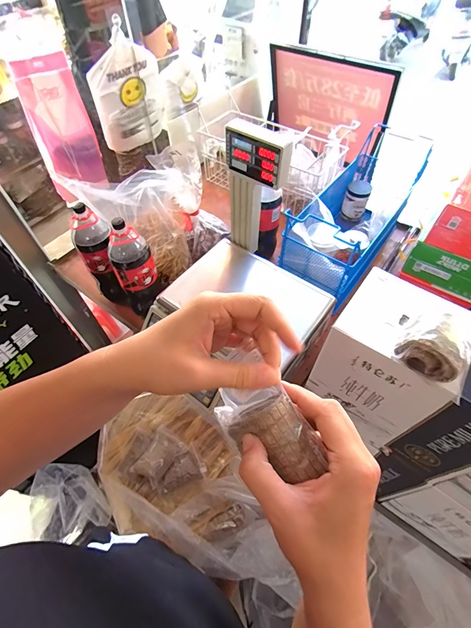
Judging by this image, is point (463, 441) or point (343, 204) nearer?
point (463, 441)

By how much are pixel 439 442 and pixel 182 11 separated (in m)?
1.765

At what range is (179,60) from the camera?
1.044 metres

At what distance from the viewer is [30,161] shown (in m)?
1.541

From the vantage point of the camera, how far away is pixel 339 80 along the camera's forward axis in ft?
4.076

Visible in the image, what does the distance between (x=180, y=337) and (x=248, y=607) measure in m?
0.794

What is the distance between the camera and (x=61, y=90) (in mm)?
825

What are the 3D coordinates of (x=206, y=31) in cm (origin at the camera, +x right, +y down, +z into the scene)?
(-12.7, -125.6, 140.6)

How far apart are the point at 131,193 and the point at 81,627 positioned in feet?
2.349

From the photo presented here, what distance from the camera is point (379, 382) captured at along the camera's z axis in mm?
397

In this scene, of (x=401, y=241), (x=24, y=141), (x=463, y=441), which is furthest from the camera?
(x=24, y=141)

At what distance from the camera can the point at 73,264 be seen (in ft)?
3.382

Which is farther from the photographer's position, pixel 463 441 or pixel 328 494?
pixel 463 441

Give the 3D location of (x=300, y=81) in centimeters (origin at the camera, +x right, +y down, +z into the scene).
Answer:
(27.3, -98.5, 133.8)

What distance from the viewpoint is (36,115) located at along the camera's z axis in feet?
2.720

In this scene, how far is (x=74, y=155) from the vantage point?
94.9 centimetres

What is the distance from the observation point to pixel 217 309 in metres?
0.242

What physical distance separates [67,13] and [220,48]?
62.4 centimetres

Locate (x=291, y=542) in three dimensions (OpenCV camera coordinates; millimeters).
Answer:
(37, 148, 205)

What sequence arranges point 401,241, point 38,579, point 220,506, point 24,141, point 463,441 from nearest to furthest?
point 38,579 → point 463,441 → point 220,506 → point 401,241 → point 24,141

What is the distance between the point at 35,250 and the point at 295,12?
58.89 inches

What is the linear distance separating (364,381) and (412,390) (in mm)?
60
